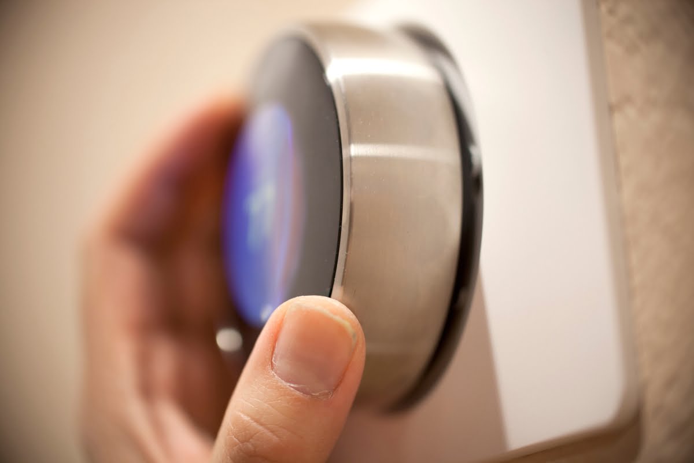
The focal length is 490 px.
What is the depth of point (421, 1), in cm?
10.8
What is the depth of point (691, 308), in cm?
9.2
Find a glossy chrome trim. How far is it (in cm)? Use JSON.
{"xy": [392, 198], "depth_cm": 8.7}
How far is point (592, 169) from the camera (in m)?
0.076
